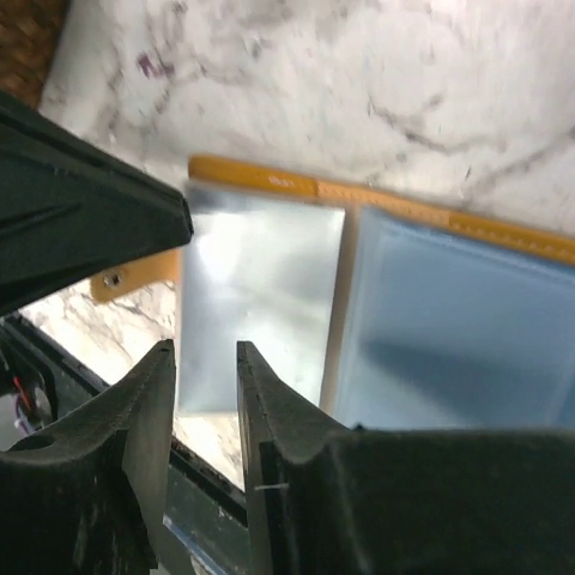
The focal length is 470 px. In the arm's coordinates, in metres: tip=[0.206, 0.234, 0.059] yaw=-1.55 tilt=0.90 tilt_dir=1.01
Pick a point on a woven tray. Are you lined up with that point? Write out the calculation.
Woven tray: pixel (5, 38)
Going straight down, the gripper lands at: (279, 315)
Gap right in the image ≈ -0.147 m
Gap up in the image ≈ 0.099 m
Image right, in the arm's axes = (cos(yaw), sin(yaw)) = (cos(-1.55), sin(-1.55)) = (0.021, -1.000)
Image up, in the arm's axes = (-sin(yaw), cos(yaw)) = (1.000, 0.021)
Move = gap right * image right + gap up * image up = -0.147 * (0.021, -1.000) + 0.099 * (1.000, 0.021) = (0.096, 0.149) m
New position = tip + move = (0.206, 0.234) + (0.096, 0.149) = (0.302, 0.383) m
Length of the move = sqrt(0.096^2 + 0.149^2) = 0.177 m
Lined up (within 0.02 m)? 0.177 >= 0.02, so no
